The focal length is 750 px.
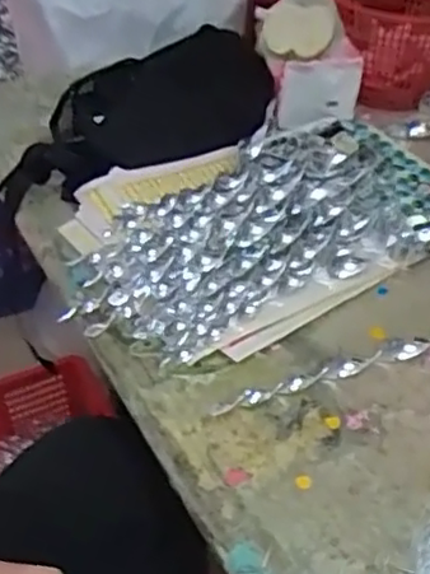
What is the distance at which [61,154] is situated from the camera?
2.501ft

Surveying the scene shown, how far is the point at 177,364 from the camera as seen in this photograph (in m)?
0.591

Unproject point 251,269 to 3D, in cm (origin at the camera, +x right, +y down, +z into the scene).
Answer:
(3.2, -1.3, 64.7)

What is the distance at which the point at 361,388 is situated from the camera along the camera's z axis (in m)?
0.585

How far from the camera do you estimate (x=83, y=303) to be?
634 millimetres

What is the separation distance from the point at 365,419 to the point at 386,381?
48mm

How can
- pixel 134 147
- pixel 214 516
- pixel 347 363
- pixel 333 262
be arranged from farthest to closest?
pixel 134 147 > pixel 333 262 > pixel 347 363 > pixel 214 516

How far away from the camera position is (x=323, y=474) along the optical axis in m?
0.517

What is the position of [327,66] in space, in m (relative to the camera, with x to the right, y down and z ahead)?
(0.126, -0.237, 0.868)

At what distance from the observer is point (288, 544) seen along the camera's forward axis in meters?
0.471

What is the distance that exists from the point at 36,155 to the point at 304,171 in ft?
0.847

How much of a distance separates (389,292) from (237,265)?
0.148 metres

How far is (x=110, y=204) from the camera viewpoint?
730mm

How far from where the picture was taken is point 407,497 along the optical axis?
20.03 inches

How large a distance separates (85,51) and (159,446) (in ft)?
2.106

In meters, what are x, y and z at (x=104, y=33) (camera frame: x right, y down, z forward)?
(-0.135, -0.310, 1.017)

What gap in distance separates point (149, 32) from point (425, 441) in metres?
0.683

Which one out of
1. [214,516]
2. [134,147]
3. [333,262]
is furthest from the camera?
[134,147]

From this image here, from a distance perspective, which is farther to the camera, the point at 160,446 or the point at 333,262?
the point at 333,262

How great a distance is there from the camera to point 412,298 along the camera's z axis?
680mm

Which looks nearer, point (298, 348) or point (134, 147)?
point (298, 348)

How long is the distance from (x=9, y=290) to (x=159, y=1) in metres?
0.771

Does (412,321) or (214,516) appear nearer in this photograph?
(214,516)
